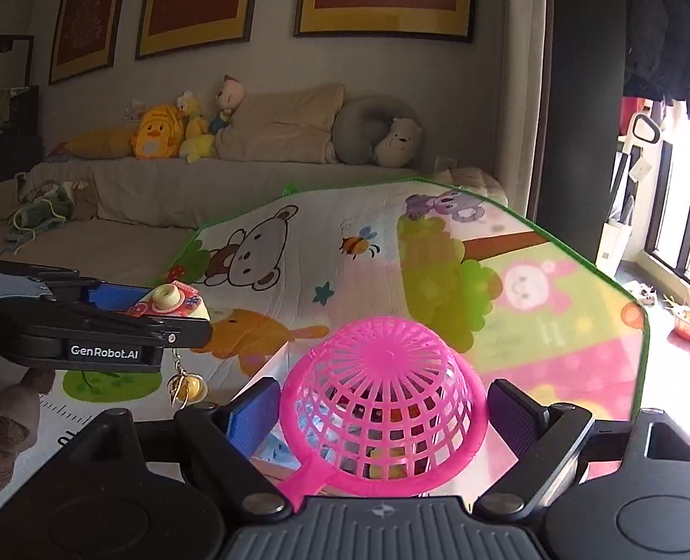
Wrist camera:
[request] Say which is nearer to the lens: the spot at x=481, y=95 or the spot at x=84, y=48.
[reply] the spot at x=481, y=95
[request] Does the camera see the spot at x=162, y=151 at a greater distance than the spot at x=687, y=538?
[reply] yes
[request] For this image, determine the depth of the spot at x=77, y=162. Roughly is fine.
[reply] about 167cm
[request] the spot at x=386, y=137 further than 80cm from cam
[reply] yes
[request] Tell me the distance from the viewpoint to the spot at x=69, y=186. Roughly is fine.
[reply] about 157cm
[request] From the spot at x=84, y=48, how far is the spot at x=687, y=538? Roughly is fine.
[reply] about 272cm
